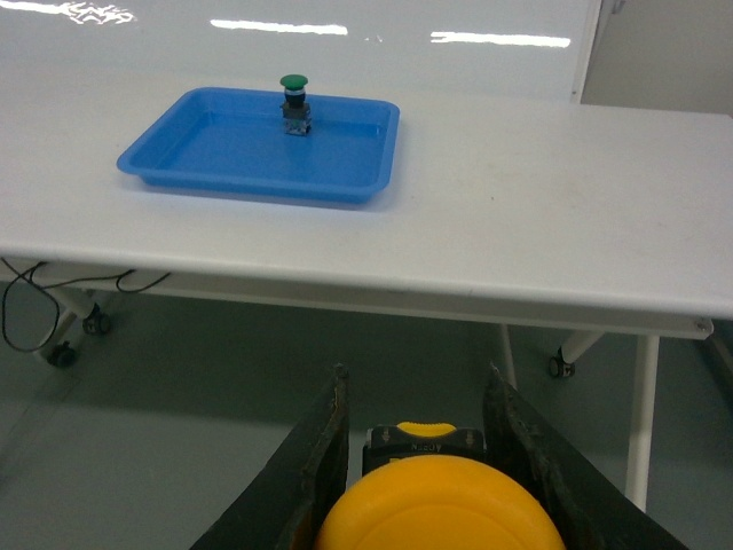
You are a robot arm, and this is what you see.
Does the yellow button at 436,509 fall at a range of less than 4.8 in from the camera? yes
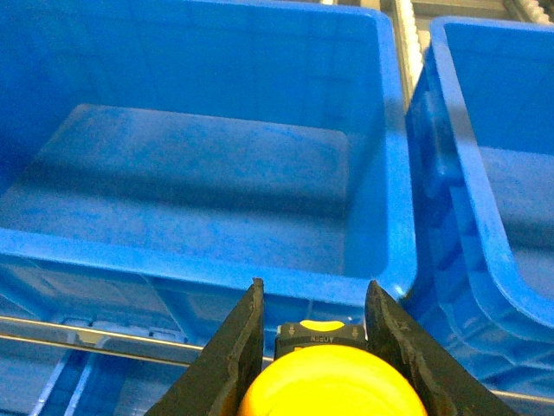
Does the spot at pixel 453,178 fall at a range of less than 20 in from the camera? yes
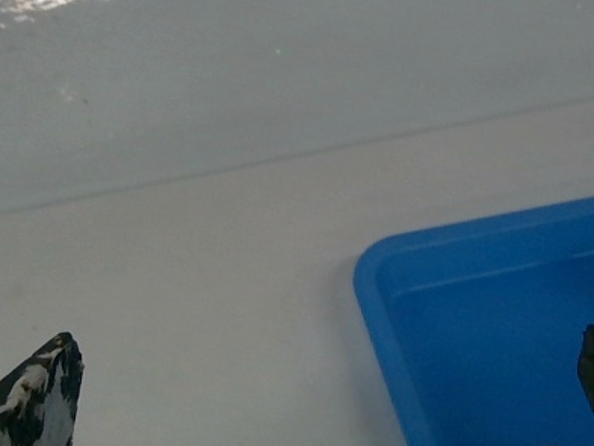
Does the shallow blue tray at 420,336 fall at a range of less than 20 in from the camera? yes
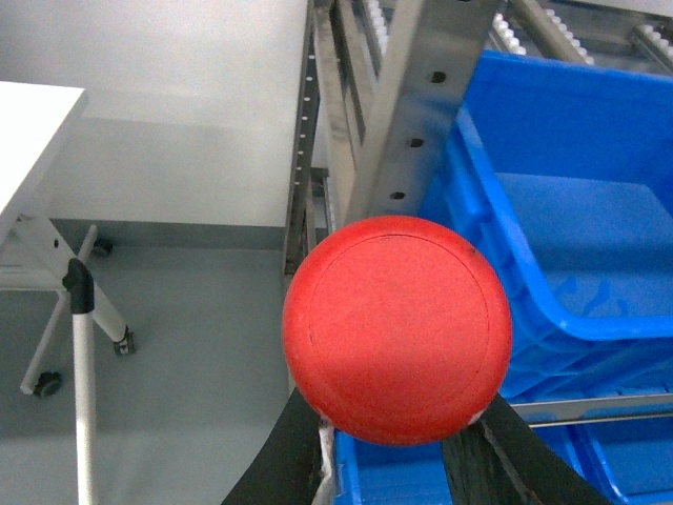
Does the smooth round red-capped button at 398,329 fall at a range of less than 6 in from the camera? yes
